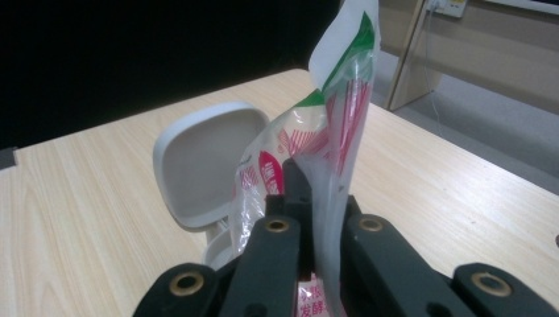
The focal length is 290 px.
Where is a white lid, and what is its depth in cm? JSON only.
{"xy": [202, 143], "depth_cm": 15.7}
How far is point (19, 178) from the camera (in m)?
0.348
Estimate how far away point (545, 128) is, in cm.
181.8
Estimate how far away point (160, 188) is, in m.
0.155
